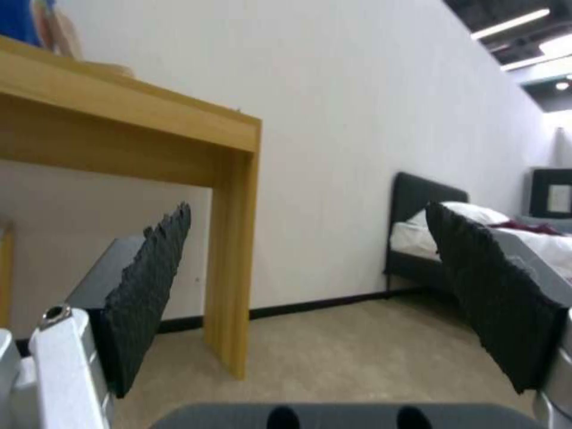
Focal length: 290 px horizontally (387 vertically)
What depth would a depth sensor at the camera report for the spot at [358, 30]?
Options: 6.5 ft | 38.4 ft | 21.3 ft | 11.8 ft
6.5 ft
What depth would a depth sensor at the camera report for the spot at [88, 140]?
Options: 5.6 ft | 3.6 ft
3.6 ft
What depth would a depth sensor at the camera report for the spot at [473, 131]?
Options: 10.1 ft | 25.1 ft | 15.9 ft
10.1 ft
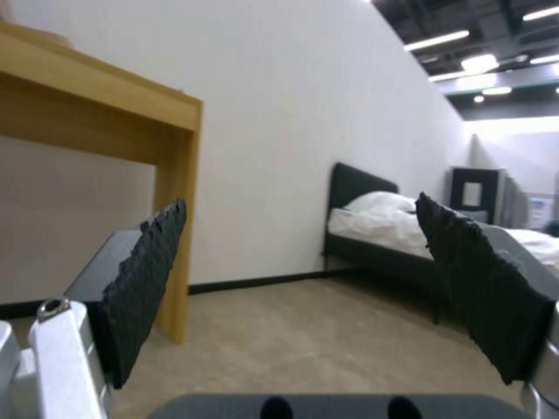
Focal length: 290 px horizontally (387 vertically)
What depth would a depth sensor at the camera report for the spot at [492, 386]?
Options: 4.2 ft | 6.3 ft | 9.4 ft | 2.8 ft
4.2 ft
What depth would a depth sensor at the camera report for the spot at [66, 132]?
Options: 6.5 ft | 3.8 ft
3.8 ft
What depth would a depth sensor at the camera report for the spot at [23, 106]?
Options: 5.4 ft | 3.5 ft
3.5 ft
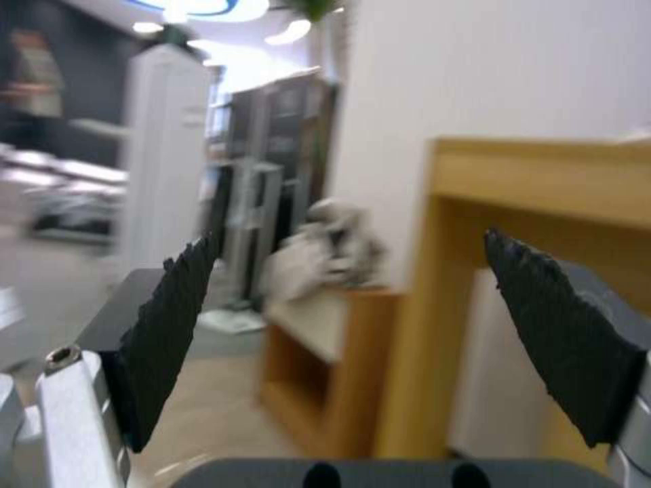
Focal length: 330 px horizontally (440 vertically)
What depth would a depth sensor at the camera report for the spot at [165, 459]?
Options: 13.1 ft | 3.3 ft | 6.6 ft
3.3 ft
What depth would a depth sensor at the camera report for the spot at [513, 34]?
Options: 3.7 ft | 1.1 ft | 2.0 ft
3.7 ft
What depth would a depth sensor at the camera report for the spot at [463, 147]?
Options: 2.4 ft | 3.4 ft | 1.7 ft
2.4 ft
